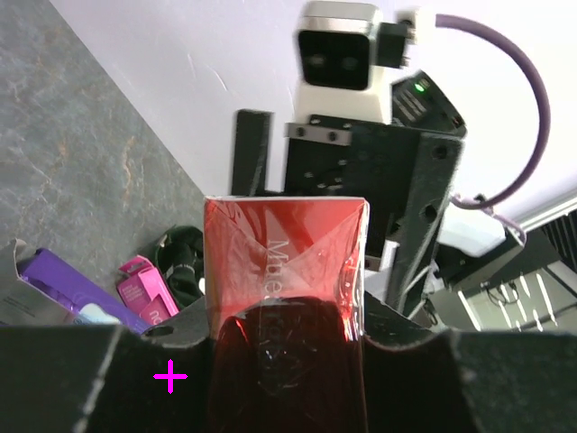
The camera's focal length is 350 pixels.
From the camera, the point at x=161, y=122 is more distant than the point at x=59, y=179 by 30.9 cm.
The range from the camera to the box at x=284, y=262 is 8.1 cm.
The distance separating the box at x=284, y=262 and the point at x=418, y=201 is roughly 12.5 cm.
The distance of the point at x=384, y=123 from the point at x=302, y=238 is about 15.3 cm.
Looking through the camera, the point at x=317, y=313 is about 7.8 cm away.
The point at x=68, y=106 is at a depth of 50.5 cm.
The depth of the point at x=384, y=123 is 21.1 cm.
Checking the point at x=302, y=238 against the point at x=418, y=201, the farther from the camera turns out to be the point at x=418, y=201.
